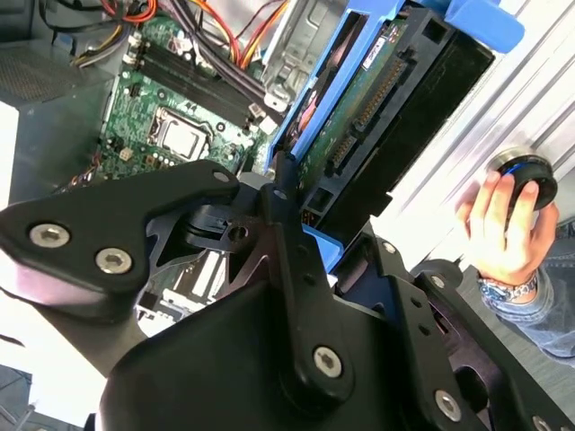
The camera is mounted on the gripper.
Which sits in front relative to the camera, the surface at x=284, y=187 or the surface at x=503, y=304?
The surface at x=284, y=187, by the look of it.
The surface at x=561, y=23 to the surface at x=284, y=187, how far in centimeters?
My estimate is 39.3 cm.
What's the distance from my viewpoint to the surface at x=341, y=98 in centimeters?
Looks like 13.1 cm.
